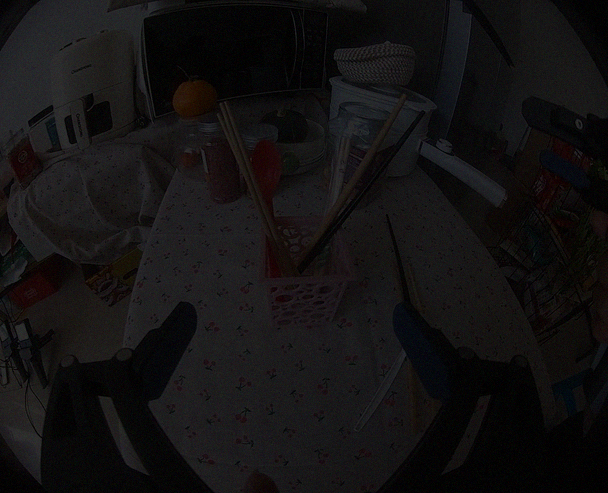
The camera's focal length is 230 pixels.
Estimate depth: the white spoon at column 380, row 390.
About 191 mm
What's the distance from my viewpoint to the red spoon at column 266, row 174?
About 198 mm
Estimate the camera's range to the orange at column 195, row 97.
About 320 mm
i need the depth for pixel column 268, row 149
About 189 mm
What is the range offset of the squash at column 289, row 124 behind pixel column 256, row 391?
About 201 mm
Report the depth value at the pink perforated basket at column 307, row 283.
About 173 mm
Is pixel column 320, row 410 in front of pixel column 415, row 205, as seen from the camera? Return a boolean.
True
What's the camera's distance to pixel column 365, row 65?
About 335 mm
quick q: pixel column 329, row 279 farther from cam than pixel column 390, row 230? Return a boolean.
False
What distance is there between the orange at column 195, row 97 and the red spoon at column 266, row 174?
About 265 mm
